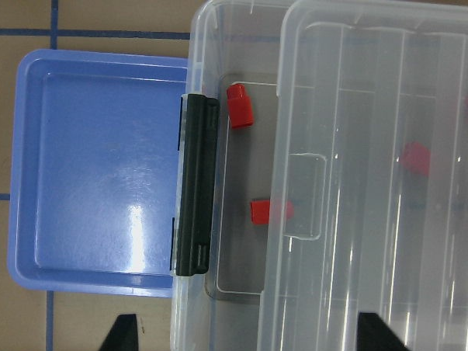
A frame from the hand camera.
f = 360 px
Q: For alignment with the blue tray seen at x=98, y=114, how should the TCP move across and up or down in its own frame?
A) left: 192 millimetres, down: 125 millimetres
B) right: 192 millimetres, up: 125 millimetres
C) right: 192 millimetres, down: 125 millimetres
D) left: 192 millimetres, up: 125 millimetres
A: D)
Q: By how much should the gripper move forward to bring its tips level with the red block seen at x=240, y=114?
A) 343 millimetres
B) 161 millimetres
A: A)
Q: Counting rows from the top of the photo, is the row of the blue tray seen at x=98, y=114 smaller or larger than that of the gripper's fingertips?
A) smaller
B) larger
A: A)
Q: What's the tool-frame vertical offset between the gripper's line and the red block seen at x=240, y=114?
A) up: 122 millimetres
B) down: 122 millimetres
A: A)
